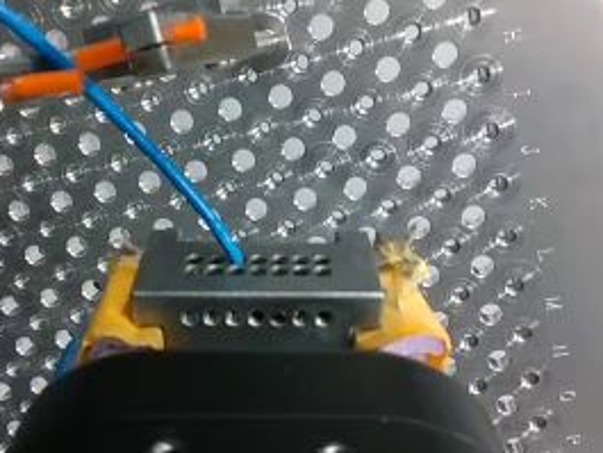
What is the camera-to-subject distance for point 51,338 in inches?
12.70

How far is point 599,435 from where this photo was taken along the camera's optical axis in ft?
0.990

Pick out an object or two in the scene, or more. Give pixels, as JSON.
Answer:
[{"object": "clip", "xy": [117, 55]}]

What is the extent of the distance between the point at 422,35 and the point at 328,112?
1.81 inches

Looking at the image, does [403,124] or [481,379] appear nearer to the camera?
[403,124]

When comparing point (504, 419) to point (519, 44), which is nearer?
point (519, 44)

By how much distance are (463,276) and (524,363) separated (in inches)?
1.84

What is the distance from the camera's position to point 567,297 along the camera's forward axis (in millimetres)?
289

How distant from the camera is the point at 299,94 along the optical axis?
0.925ft

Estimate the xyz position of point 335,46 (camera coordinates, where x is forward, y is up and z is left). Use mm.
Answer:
(276, 71, -13)

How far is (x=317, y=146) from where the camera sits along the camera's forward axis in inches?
11.27

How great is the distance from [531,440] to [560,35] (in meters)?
0.170

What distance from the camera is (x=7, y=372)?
330mm

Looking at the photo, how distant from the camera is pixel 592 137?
0.896ft

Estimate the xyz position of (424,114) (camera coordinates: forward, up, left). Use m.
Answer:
(0.278, 0.044, -0.049)

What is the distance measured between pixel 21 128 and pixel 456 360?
216 mm

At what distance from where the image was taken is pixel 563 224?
0.282m
